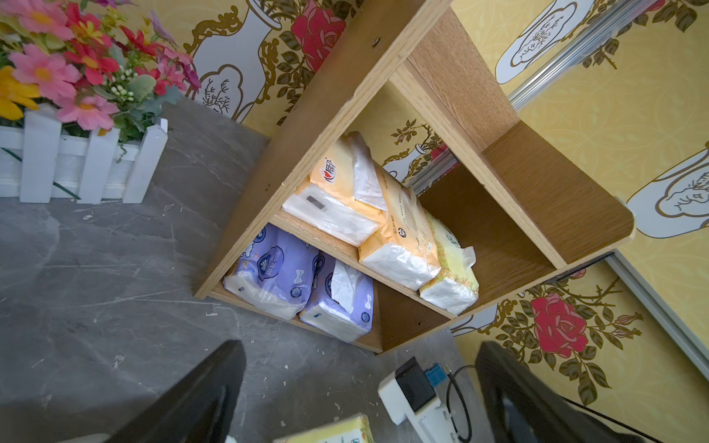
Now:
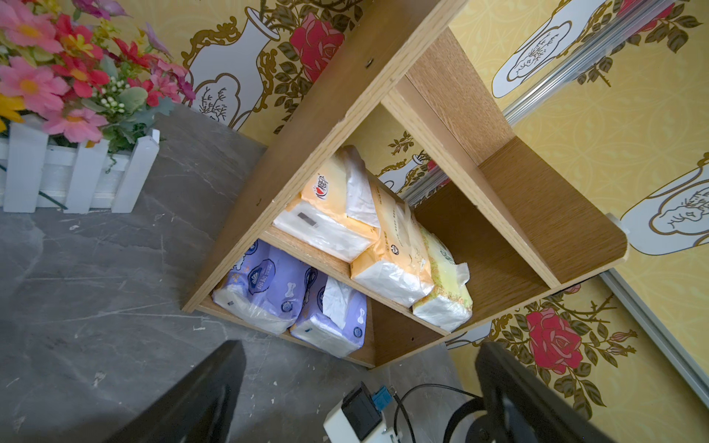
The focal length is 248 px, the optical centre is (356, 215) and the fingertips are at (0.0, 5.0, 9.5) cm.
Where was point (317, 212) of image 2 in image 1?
[326, 195]
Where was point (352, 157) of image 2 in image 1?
[357, 142]
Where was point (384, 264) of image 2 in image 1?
[391, 246]
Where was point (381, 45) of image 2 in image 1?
[388, 23]
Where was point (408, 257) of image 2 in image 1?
[415, 240]
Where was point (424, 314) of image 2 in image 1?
[431, 297]
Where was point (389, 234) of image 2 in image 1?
[396, 217]
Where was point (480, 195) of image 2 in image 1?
[487, 174]
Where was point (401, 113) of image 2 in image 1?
[409, 90]
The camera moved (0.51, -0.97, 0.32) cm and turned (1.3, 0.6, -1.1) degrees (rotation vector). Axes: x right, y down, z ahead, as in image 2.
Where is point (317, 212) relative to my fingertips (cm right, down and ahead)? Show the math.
Same point in image 1: (326, 195)
Lens distortion: small, but non-square pixels can throw off triangulation
Estimated depth: about 21.8 cm
Right of the camera = (x - centre x) * depth / focal length = (317 - 356) * 21.8 / 248 = -3.4 cm
Down from the camera = (y - centre y) * depth / focal length = (212 - 215) * 21.8 / 248 = -0.3 cm
From the fingertips = (right, down, depth) - fingertips = (-3.4, -0.3, 21.8) - (0.0, 5.0, 9.5) = (-3.4, -5.3, 12.3) cm
Between the fingers? no
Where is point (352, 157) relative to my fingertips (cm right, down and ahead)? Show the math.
Same point in image 1: (357, 142)
Lens distortion: small
Without the rotation = (357, 142) rotated by (-1.3, -0.6, 1.1) degrees = (356, 148)
Shift in y = 148 - 157 = -9 px, too small to triangulate
Estimated depth: about 30.1 cm
Right of the camera: about -0.5 cm
Down from the camera: about -6.6 cm
From the fingertips = (right, down, depth) - fingertips = (-0.5, -6.6, 30.1) - (0.0, 5.0, 9.5) = (-0.5, -11.6, 20.6) cm
Between the fingers? no
